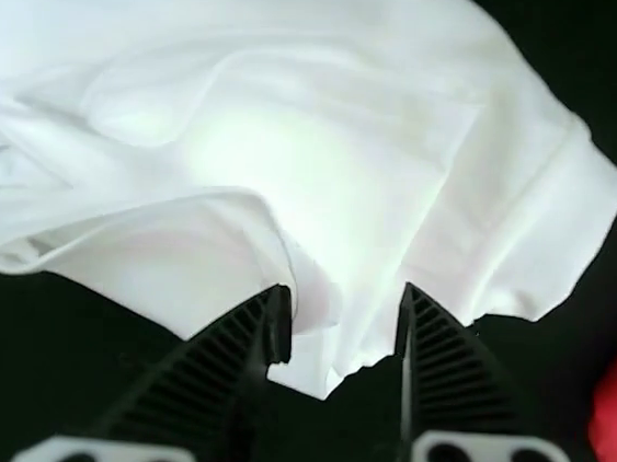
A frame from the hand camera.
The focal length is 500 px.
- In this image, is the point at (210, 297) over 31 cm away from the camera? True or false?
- False
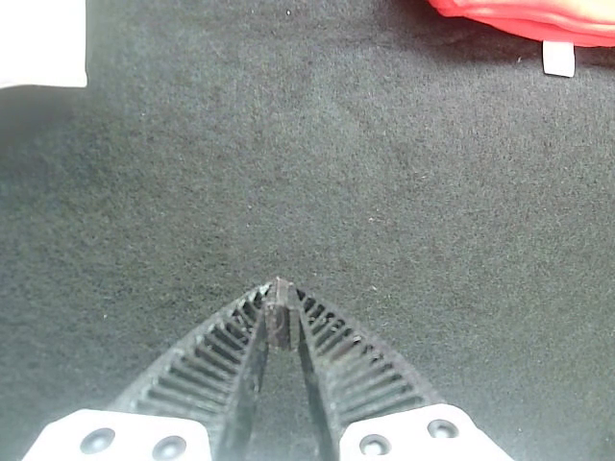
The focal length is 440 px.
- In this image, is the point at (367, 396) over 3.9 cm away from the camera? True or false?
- True
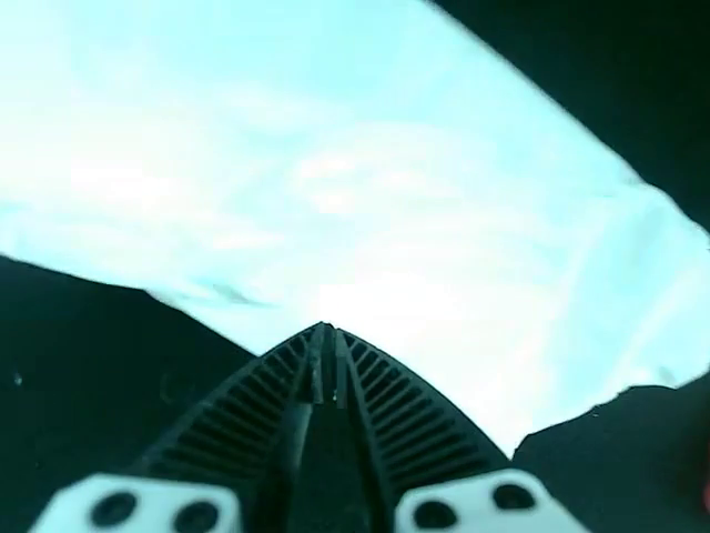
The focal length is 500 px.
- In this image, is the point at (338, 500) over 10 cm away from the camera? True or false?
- True
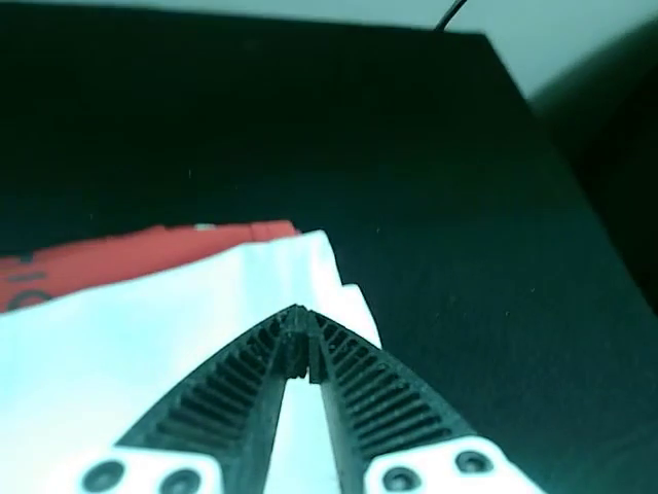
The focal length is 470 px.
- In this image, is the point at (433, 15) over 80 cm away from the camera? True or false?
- False
